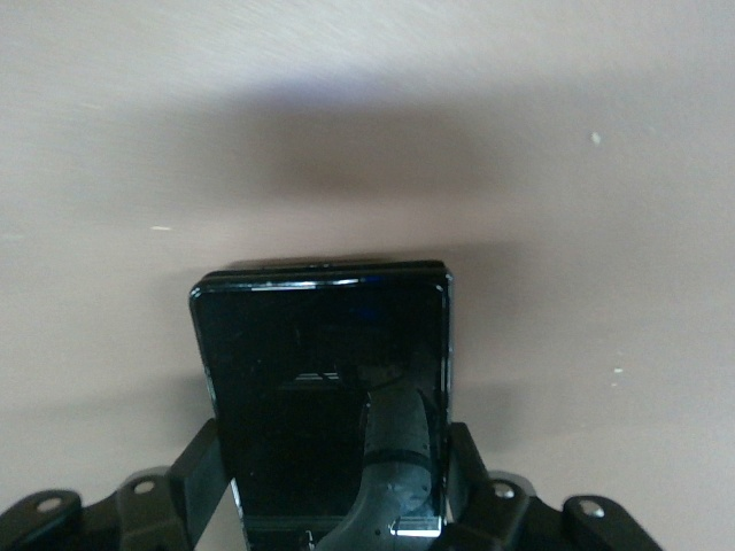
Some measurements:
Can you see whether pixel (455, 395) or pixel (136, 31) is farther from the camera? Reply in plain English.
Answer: Of pixel (455, 395) and pixel (136, 31), the one farther from the camera is pixel (455, 395).
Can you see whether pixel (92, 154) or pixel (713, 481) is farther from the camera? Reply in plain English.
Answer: Of pixel (92, 154) and pixel (713, 481), the one farther from the camera is pixel (713, 481).
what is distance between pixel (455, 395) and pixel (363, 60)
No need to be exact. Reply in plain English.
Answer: As the crow flies, pixel (455, 395) to pixel (363, 60) is 4 inches.
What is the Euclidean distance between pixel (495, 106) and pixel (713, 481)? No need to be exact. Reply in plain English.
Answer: The distance of pixel (495, 106) from pixel (713, 481) is about 7 inches.
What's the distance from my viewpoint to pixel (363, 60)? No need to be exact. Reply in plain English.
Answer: The scene depth at pixel (363, 60) is 4 inches.
